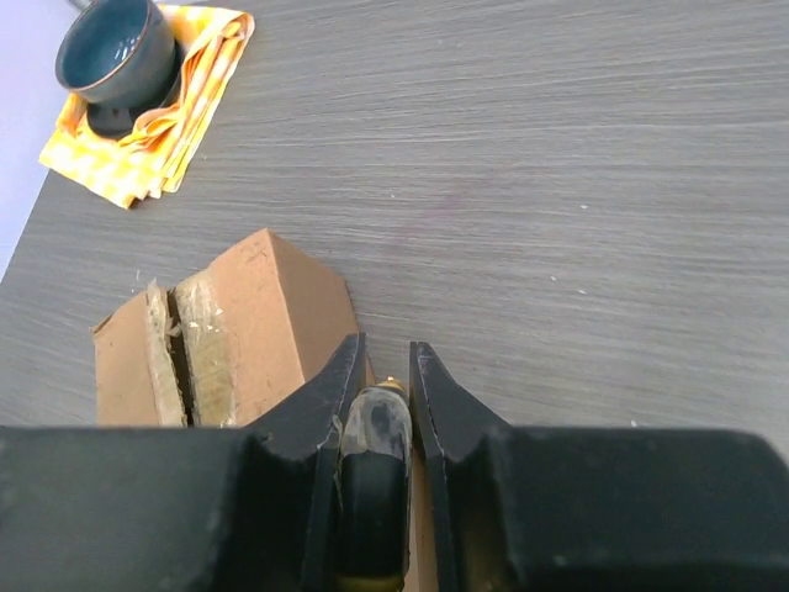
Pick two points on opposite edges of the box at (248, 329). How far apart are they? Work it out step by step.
True span ≈ 19.5 cm
Endpoints: (97, 404), (344, 282)
Apparent span = √((344 − 97)² + (404 − 282)²) = 275 px
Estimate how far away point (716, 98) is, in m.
0.331
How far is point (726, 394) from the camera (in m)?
0.280
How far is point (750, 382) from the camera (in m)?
0.277
